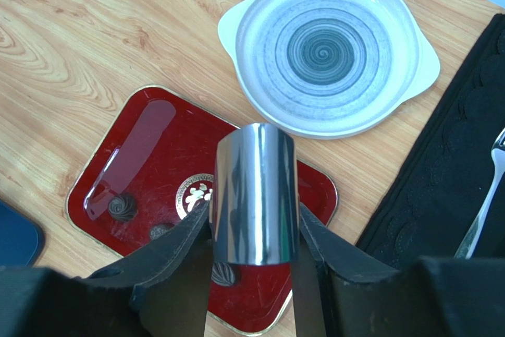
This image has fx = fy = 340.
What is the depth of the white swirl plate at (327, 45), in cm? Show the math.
Actual size ≈ 18.7 cm
Edge pixels: (249, 99), (404, 3)
Size in the image = √((404 − 249)² + (99 − 3)²) = 182 px
Distance = focal length × actual size / size in the image = 340 × 18.7 / 182 = 34.9 cm
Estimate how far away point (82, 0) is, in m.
0.399
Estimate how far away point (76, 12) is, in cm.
39.7
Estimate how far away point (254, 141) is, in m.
0.117
